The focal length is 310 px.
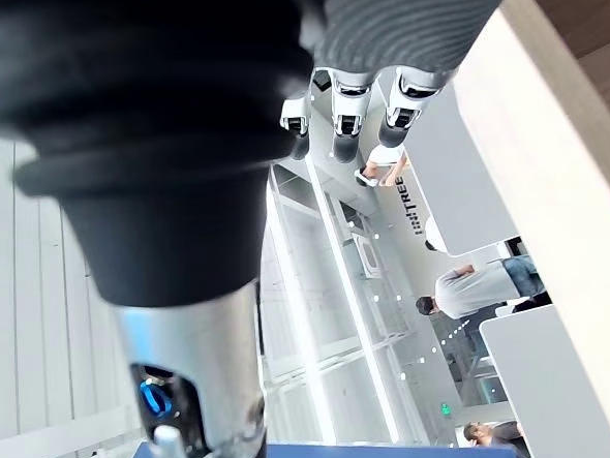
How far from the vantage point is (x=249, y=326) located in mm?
73

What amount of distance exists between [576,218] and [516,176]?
7.5 cm

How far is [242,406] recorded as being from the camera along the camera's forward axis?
7.1cm

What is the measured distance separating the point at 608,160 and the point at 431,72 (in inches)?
2.70

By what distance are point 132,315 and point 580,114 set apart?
0.525 ft

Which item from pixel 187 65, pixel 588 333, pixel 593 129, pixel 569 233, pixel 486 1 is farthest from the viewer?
pixel 588 333

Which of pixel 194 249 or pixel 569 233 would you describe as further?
pixel 569 233

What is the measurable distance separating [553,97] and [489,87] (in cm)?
8.0

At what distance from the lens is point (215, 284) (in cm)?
6.2

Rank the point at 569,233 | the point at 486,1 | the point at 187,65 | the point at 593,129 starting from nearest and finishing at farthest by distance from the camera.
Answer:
the point at 187,65 → the point at 486,1 → the point at 593,129 → the point at 569,233

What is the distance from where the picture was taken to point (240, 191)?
0.06 m

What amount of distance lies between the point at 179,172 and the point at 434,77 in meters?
0.10

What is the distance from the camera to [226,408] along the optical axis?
6.8 centimetres

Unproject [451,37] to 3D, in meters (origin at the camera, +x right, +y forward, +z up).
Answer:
(0.042, 0.091, 0.055)

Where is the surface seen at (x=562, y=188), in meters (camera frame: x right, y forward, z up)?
(0.122, 0.150, 0.019)

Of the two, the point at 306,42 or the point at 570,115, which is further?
the point at 570,115

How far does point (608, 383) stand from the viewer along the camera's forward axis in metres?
0.23

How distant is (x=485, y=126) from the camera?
23.8 centimetres

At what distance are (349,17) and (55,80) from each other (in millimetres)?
70

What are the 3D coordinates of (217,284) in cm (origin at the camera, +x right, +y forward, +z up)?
(-1.8, 6.2, -1.1)

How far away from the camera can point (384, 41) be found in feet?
0.30

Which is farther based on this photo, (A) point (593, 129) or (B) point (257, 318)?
(A) point (593, 129)

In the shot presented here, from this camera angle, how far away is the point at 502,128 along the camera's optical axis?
0.665 feet
